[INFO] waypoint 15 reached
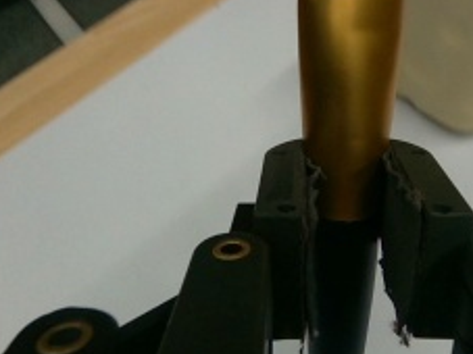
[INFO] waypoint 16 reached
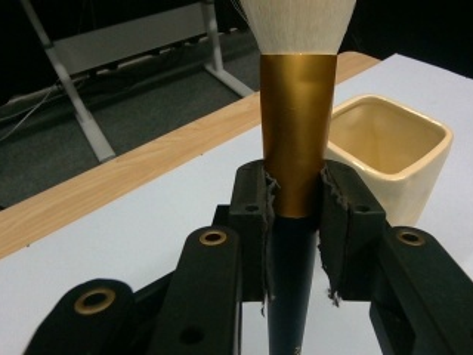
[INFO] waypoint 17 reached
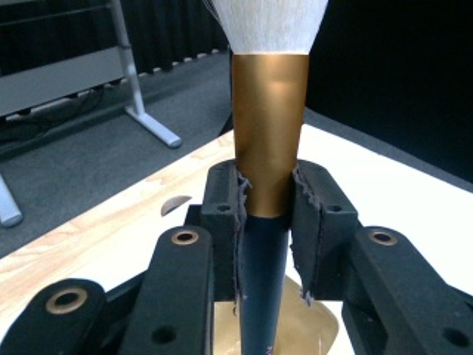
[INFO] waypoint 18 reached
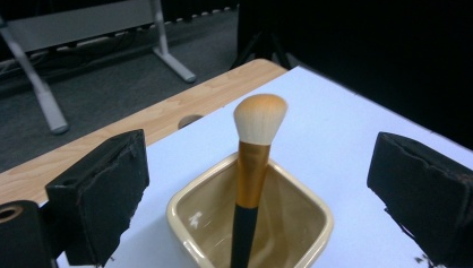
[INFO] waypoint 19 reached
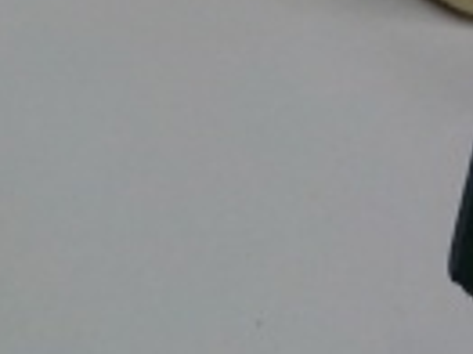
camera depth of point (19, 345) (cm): 22.4
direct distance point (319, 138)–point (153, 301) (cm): 10.8
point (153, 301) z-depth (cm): 24.6
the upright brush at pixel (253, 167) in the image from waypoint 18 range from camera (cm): 16.4
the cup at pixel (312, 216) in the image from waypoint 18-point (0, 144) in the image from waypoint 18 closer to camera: cup at pixel (312, 216) in the image from waypoint 18
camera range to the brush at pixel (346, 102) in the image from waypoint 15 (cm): 7.8
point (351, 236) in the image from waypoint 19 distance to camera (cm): 28.3
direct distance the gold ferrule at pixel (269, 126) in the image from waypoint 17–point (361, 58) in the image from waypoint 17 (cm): 97.0
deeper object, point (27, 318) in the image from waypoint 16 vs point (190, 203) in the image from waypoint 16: point (190, 203) in the image from waypoint 16
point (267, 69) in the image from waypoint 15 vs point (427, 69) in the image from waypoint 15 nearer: point (427, 69) in the image from waypoint 15
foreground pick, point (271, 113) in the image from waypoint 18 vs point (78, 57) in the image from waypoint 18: point (271, 113) in the image from waypoint 18
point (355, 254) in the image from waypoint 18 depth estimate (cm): 24.1
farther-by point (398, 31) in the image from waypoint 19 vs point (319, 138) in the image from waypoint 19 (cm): 7.2
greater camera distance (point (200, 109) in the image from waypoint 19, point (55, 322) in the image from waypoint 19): point (200, 109) in the image from waypoint 19
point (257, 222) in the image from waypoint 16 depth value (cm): 7.2
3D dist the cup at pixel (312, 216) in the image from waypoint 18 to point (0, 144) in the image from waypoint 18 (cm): 152.2
